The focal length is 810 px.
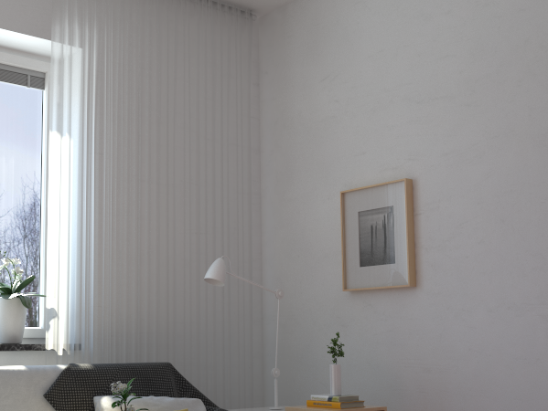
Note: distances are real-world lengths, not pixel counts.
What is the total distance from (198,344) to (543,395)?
1.75m

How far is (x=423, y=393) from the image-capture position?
12.6ft

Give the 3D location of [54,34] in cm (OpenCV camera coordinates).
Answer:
(-108, -85, 398)

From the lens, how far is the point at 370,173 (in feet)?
13.9

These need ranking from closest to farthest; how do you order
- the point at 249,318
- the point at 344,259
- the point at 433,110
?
the point at 433,110 < the point at 344,259 < the point at 249,318

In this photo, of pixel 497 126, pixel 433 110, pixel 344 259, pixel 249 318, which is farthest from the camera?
pixel 249 318

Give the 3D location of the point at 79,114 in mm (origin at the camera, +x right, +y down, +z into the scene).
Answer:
(-972, -455, 4011)

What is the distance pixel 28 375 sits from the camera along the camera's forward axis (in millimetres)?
3346

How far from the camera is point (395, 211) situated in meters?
4.02

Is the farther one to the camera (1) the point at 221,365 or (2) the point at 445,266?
(1) the point at 221,365

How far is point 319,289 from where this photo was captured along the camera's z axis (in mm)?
4404

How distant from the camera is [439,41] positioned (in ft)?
13.1

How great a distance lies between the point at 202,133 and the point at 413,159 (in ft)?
3.89

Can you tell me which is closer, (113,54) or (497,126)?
(497,126)

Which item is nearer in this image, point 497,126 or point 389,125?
point 497,126

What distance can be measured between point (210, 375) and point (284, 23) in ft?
6.87

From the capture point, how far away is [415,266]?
3.95 meters

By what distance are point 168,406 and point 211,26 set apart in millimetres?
2223

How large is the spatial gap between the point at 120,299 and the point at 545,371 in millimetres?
1984

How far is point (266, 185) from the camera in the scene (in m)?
4.81

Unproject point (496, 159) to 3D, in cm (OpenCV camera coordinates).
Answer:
(98, -20, 369)

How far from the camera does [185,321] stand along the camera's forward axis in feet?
13.9

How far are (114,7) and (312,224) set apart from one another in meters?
1.56
